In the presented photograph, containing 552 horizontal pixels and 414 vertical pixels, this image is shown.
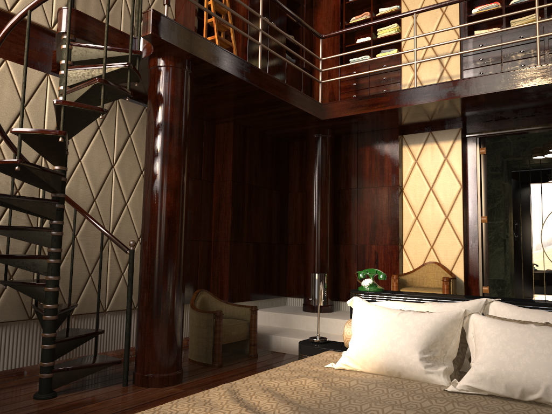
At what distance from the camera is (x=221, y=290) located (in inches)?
187

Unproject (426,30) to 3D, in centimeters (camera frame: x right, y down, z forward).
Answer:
(157, -184, 500)

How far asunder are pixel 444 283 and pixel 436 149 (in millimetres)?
1422

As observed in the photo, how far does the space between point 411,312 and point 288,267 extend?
3648mm

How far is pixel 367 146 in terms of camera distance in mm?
5156

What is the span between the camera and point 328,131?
5091mm

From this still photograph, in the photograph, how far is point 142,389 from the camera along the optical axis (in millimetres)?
3017

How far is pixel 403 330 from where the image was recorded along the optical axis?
1.90 metres

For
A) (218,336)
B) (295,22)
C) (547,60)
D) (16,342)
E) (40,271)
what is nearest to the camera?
(40,271)

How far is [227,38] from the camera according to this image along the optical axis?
489cm

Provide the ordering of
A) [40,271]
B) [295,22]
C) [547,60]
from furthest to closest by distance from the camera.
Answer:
[295,22] → [547,60] → [40,271]

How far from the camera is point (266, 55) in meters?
5.05

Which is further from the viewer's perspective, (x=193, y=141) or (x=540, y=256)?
(x=540, y=256)

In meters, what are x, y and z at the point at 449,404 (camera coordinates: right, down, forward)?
(0.56, 0.64, 1.54)

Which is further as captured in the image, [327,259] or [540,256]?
[540,256]

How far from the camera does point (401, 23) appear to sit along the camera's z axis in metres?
5.16

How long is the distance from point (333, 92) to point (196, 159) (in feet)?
6.30

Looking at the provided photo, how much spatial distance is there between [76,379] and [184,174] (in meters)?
1.45

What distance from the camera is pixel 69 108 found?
8.60ft

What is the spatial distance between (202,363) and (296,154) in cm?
280

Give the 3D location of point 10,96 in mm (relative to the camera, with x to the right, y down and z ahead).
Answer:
(-1809, -751, 3257)

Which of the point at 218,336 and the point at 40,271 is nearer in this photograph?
the point at 40,271

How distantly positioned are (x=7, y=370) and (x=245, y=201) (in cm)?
258
